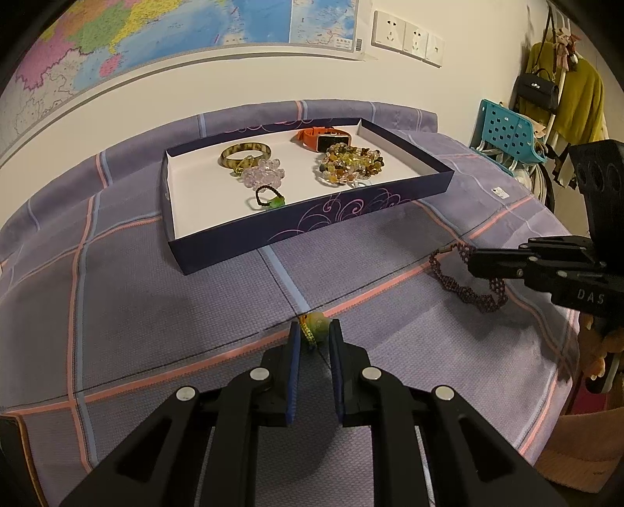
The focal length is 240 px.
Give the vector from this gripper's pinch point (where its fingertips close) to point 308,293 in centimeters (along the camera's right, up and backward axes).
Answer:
(-0.2, 2.0, -1.9)

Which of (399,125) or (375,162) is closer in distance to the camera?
(375,162)

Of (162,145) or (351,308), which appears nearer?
(351,308)

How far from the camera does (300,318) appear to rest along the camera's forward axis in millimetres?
127

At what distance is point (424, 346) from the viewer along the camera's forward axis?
0.13 metres

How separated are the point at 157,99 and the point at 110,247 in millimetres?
246

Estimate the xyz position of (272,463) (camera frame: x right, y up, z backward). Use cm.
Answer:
(-1.9, -9.2, -8.4)

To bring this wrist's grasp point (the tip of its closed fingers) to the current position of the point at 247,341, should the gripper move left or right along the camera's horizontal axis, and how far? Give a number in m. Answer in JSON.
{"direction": "left", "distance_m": 0.036}

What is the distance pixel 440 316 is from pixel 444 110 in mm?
695

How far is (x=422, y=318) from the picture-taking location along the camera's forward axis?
0.464 feet

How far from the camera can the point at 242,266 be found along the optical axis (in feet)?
0.52

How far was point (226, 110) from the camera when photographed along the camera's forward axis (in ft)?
0.97

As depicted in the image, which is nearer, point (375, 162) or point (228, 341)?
point (228, 341)

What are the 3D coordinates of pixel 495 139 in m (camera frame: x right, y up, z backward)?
(0.673, 0.479, -0.590)

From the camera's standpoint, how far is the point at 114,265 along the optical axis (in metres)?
0.15

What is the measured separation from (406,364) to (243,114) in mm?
388

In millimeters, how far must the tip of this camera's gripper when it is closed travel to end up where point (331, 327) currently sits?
20

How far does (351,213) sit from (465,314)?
4.80 inches

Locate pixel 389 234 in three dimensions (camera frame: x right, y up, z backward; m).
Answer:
(0.064, 0.029, -0.191)

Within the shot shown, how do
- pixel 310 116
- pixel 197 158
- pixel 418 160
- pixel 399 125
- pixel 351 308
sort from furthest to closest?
pixel 399 125 → pixel 310 116 → pixel 418 160 → pixel 197 158 → pixel 351 308

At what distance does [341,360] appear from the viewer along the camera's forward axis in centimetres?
8.7

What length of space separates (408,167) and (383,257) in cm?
18.7

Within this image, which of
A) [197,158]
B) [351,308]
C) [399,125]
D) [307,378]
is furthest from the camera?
[399,125]

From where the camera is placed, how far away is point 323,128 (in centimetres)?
30.5

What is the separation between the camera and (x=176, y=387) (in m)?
0.10

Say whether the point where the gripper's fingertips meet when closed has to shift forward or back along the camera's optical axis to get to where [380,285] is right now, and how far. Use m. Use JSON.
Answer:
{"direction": "forward", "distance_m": 0.027}

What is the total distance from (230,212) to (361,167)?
0.478ft
